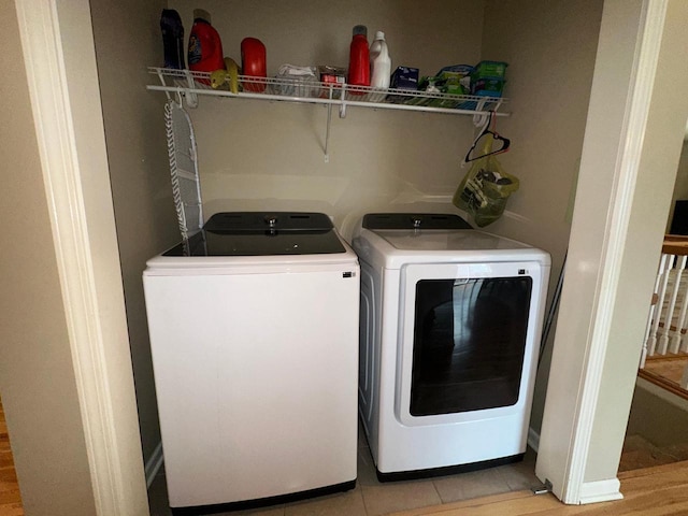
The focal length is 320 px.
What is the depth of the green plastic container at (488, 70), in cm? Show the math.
Opposite edges: (473, 69), (506, 69)
Actual span ≈ 17.0 cm
Span in the image = 506 - 473 = 33 px
Depth = focal length · actual span / span in the image = 320 · 17.0 / 33 = 164.8 cm
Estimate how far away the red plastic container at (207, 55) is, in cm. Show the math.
Opposite edges: (205, 19), (205, 84)
Actual span ≈ 28.2 cm
Span in the image = 84 - 19 = 65 px
Depth = focal length · actual span / span in the image = 320 · 28.2 / 65 = 138.8 cm
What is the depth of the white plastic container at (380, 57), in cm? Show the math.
Opposite edges: (380, 31), (381, 89)
Actual span ≈ 27.2 cm
Span in the image = √((381 - 380)² + (89 - 31)²) = 58 px
Depth = focal length · actual span / span in the image = 320 · 27.2 / 58 = 150.1 cm
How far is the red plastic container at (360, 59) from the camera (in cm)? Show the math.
Opposite edges: (358, 24), (358, 94)
Actual span ≈ 31.7 cm
Span in the image = 94 - 24 = 70 px
Depth = focal length · actual span / span in the image = 320 · 31.7 / 70 = 144.9 cm
